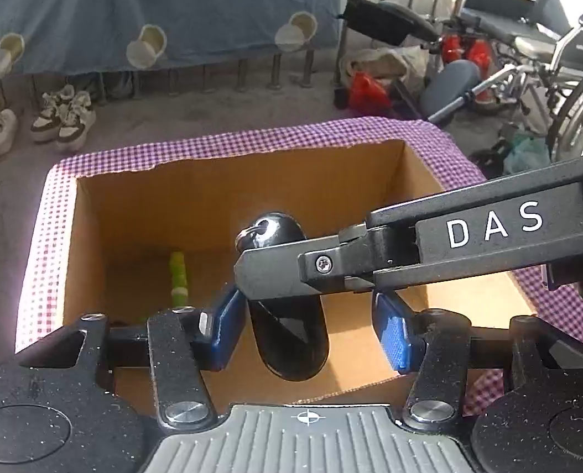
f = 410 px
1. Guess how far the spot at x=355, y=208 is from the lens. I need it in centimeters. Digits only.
41.1
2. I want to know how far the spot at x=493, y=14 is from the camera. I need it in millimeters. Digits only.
1217
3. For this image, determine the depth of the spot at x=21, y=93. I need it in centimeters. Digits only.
127.1
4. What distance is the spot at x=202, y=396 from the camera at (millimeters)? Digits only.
70
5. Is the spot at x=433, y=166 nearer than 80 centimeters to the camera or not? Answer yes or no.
Yes.
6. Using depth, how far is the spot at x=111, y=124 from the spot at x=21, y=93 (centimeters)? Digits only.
42.3
